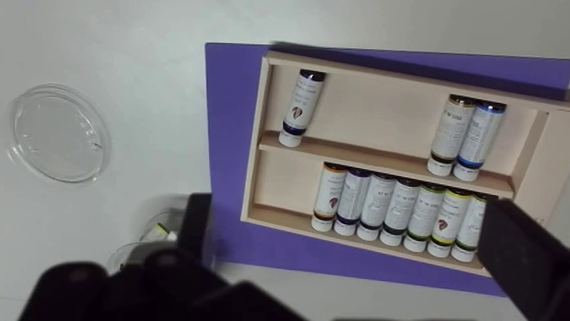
Is it the spot at x=182, y=277 or the tray @ x=378, y=113 that's farther from the camera? -> tray @ x=378, y=113
Who's closer to the camera, the spot at x=208, y=294 or the spot at x=195, y=246? -> spot at x=208, y=294
Measure how much further back the spot at x=30, y=275 is relative to the spot at x=58, y=139. Answer in inches. Just the number. -> 3.8
What's the depth to the spot at x=1, y=48, in inches? Just the number. -> 19.8
Roughly how far is the spot at x=1, y=48 from the tray @ x=378, y=113 in the actual scene, in inches? Just the number. -> 15.4
Now find how far the spot at x=208, y=294 is from the spot at x=429, y=150. Answer in inches. Just the number. -> 16.7
